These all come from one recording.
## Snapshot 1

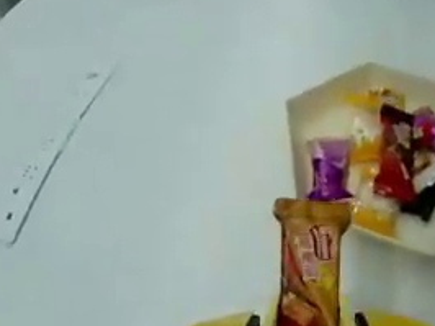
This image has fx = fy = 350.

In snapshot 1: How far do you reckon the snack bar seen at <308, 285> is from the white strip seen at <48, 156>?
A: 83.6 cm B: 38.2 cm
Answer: B
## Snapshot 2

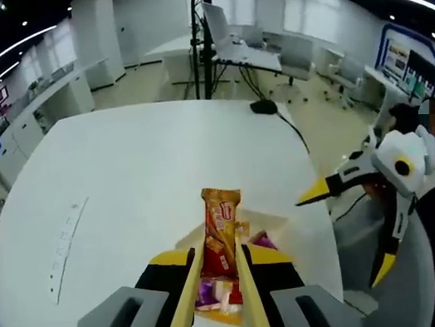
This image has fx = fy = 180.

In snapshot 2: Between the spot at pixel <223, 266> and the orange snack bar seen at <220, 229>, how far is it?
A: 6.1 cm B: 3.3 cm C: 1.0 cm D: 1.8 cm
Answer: B
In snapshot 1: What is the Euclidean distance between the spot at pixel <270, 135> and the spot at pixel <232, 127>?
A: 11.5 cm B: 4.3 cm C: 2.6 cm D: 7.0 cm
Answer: B
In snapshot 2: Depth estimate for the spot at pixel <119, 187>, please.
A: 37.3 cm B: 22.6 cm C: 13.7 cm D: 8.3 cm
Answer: A
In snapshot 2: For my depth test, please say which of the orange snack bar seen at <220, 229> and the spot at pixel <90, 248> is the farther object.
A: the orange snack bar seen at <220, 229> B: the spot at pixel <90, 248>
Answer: B
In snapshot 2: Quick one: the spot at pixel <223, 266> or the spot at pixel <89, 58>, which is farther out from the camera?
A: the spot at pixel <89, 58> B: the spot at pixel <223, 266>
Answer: A
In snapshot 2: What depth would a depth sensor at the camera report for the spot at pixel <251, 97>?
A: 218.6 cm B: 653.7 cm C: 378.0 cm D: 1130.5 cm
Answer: A
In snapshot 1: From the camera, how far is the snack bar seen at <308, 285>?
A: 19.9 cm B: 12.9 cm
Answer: B
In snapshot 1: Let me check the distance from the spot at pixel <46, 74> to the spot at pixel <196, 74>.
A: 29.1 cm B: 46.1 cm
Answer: A
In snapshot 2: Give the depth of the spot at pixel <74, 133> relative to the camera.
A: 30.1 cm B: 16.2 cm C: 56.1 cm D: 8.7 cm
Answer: C
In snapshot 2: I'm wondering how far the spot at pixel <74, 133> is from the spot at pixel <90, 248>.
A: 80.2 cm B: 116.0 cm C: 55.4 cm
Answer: C
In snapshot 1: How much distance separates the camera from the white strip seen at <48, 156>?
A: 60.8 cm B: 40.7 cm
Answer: B
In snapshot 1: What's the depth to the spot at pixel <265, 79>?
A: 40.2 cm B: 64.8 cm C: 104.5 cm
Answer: A
